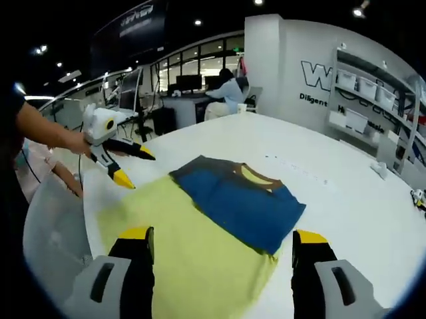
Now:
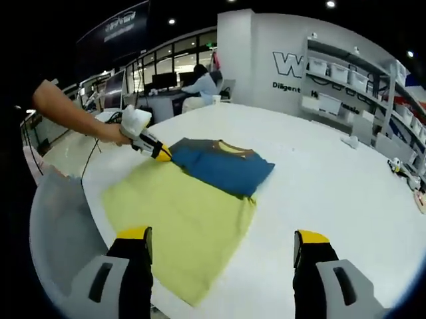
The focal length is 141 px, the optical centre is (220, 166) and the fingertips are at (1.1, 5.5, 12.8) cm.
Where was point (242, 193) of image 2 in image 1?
[263, 246]
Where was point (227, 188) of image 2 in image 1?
[246, 237]
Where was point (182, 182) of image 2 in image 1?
[191, 219]
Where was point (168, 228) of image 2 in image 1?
[171, 275]
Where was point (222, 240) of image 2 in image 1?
[229, 303]
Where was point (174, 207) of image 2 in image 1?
[177, 252]
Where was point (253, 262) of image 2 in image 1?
out of view
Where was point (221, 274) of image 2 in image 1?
out of view
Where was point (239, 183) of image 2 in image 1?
[262, 232]
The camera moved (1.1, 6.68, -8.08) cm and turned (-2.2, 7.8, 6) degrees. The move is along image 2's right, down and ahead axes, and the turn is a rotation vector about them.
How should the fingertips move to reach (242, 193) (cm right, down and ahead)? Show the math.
Same point in image 1: (263, 246)
Lens distortion: too large to triangulate
Depth by eye ≈ 30.1 cm
Right of the camera = (x - centre x) × depth / focal length = (242 - 220) × 30.1 / 141 = 4.7 cm
Down from the camera = (y - centre y) × depth / focal length = (193 - 166) × 30.1 / 141 = 5.8 cm
Offset = (right, down, depth) - fingertips = (4.7, 5.8, 30.1) - (1.1, 5.5, 12.8) = (3.6, 0.3, 17.3) cm
Between the fingers? no
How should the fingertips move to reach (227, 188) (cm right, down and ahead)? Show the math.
Same point in image 1: (246, 237)
Lens distortion: too large to triangulate
Depth by eye ≈ 32.3 cm
Right of the camera = (x - centre x) × depth / focal length = (227 - 220) × 32.3 / 141 = 1.6 cm
Down from the camera = (y - centre y) × depth / focal length = (188 - 166) × 32.3 / 141 = 5.0 cm
Offset = (right, down, depth) - fingertips = (1.6, 5.0, 32.3) - (1.1, 5.5, 12.8) = (0.5, -0.5, 19.5) cm
Between the fingers? no
